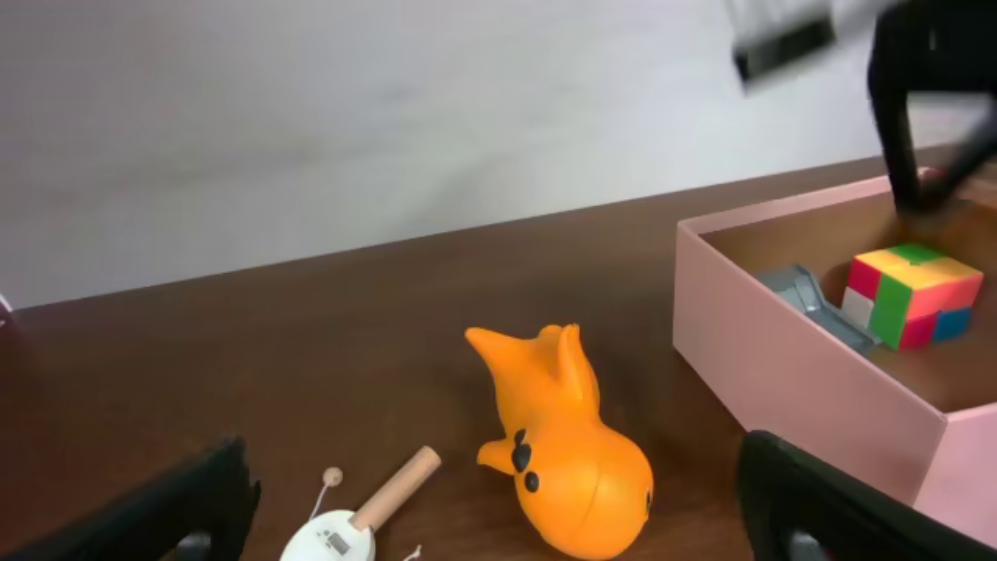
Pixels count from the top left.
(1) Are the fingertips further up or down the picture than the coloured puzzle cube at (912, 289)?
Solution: In the picture, the fingertips appear further down.
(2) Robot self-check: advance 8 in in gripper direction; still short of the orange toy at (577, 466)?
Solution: Nope.
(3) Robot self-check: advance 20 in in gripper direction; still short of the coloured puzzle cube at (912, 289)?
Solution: Nope.
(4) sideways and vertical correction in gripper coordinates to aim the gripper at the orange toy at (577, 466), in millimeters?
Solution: In the tool frame, pointing the fingers straight at the orange toy at (577, 466) calls for a shift of 35 mm right and 99 mm down.
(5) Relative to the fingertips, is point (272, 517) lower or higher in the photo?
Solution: Point (272, 517) is lower in the photo.
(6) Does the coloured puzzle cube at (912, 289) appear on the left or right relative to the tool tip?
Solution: From what I can see, right.
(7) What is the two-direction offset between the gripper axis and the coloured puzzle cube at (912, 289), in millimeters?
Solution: It's 262 mm right and 72 mm down in the gripper's frame.
